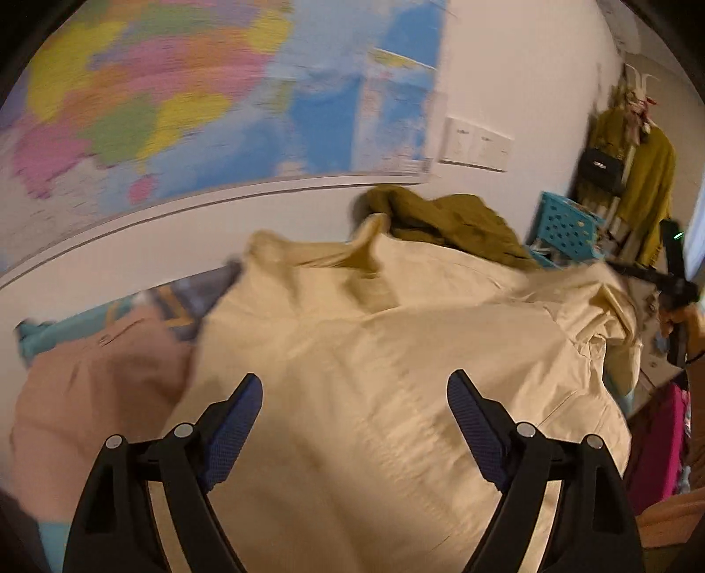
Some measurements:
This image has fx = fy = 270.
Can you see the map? Yes
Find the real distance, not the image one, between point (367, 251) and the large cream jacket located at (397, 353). ~13.4 cm
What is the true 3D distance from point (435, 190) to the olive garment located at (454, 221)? ~9.0 cm
